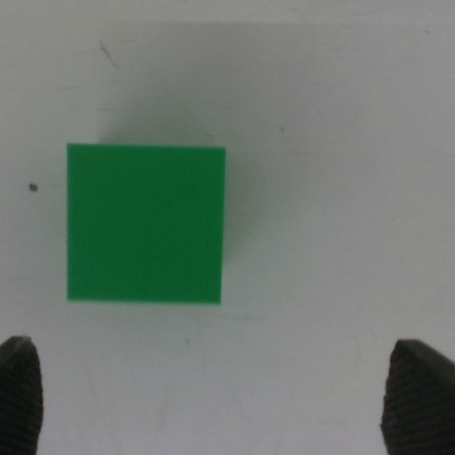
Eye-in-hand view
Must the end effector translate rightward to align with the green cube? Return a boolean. False
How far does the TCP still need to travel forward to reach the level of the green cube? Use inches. 2.8 inches
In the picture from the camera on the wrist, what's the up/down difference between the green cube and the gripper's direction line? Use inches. Up: 0.4 inches
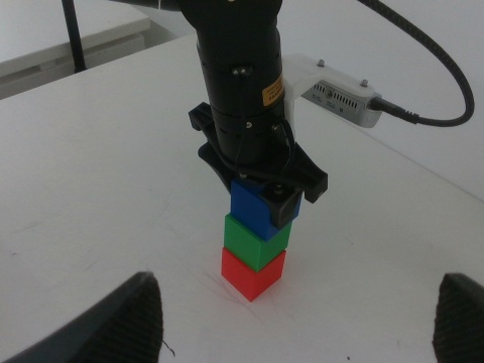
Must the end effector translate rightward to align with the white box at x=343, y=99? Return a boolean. True
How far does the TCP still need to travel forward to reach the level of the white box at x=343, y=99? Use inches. 10.8 inches
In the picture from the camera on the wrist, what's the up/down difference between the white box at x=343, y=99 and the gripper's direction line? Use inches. Up: 0.2 inches
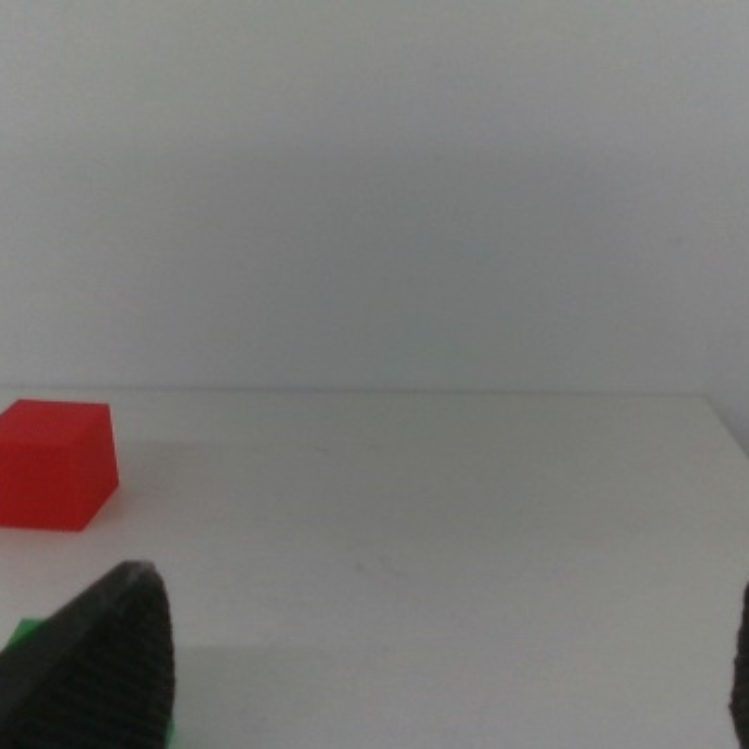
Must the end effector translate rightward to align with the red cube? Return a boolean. False
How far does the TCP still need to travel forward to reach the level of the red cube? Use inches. 13.5 inches
